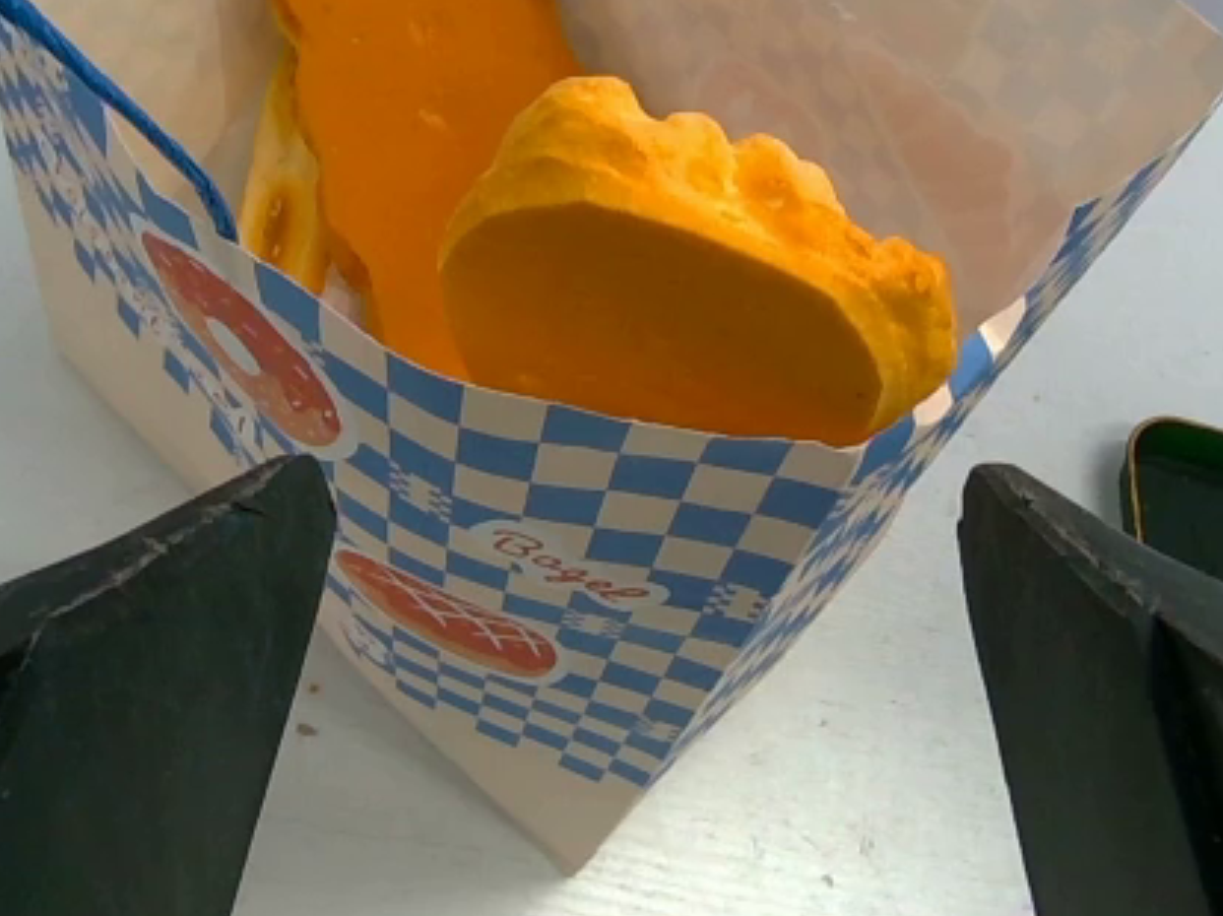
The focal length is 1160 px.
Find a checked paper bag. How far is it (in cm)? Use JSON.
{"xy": [559, 583], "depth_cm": 20.7}
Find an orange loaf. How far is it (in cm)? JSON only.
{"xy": [412, 25], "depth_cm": 35.3}
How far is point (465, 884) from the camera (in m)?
0.374
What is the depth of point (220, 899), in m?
0.115
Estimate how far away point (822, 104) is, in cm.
33.1
